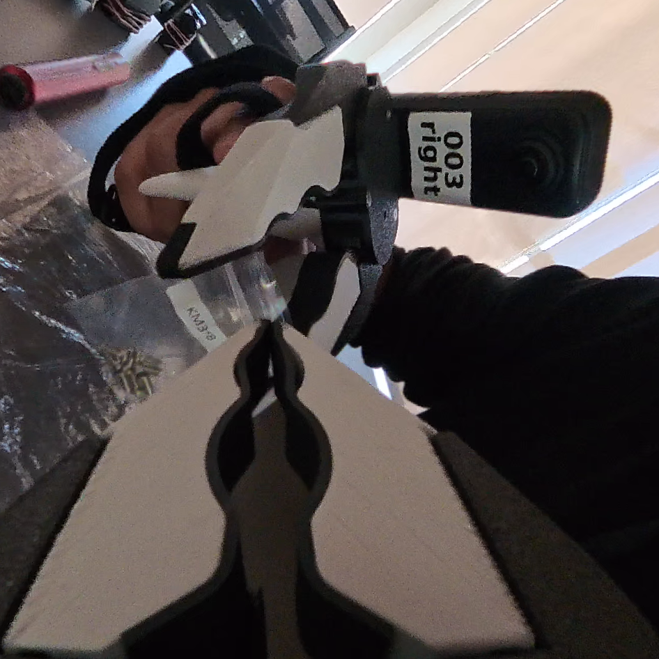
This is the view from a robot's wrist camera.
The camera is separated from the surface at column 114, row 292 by 10 inches.
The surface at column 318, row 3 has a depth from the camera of 82 inches.
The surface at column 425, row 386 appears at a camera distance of 19 inches.
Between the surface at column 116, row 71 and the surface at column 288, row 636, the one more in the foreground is the surface at column 288, row 636.
